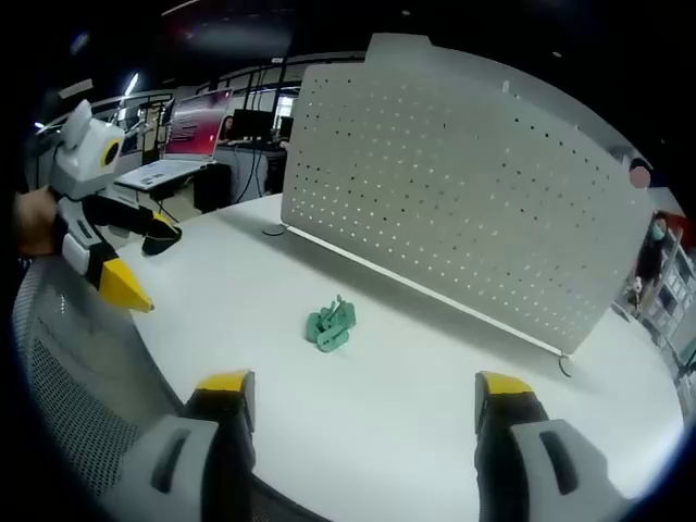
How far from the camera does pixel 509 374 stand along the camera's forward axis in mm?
268

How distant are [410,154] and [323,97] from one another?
8.07 inches

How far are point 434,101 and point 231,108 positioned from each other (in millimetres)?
5678

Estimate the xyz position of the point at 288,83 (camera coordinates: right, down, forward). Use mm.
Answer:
(-1417, -3576, 3240)

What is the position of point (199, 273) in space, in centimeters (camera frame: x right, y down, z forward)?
(-26.8, 1.1, 31.2)

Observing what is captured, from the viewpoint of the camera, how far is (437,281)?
1.280ft

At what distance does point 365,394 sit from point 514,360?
10.23 inches

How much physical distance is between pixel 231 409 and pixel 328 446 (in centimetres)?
15.2

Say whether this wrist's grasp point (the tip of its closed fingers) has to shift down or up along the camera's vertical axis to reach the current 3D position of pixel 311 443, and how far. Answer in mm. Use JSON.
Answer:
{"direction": "down", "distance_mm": 105}

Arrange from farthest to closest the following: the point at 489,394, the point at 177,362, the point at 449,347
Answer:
1. the point at 449,347
2. the point at 177,362
3. the point at 489,394

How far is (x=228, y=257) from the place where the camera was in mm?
370

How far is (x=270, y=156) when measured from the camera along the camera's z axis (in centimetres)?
203.1

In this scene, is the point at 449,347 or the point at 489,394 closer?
the point at 489,394

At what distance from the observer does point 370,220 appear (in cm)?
40.3

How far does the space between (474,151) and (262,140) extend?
3.068 meters

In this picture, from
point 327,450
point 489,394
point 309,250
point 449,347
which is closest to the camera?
point 489,394

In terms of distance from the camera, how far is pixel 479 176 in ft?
0.954

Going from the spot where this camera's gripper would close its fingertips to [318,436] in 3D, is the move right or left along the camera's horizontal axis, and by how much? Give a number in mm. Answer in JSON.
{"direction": "left", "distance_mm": 52}

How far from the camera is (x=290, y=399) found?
7.67 inches

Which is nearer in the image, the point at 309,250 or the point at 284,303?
the point at 284,303

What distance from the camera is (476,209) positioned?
312 millimetres

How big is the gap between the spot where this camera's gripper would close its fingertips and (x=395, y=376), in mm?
143

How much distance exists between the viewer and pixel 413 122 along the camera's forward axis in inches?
11.78

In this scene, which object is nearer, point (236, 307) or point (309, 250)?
point (236, 307)

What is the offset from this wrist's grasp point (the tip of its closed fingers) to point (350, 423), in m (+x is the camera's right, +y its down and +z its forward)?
(-0.022, 0.098, 0.060)

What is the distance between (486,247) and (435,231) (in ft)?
0.291

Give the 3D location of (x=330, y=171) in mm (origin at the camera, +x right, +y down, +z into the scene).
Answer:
(-59, -179, 403)
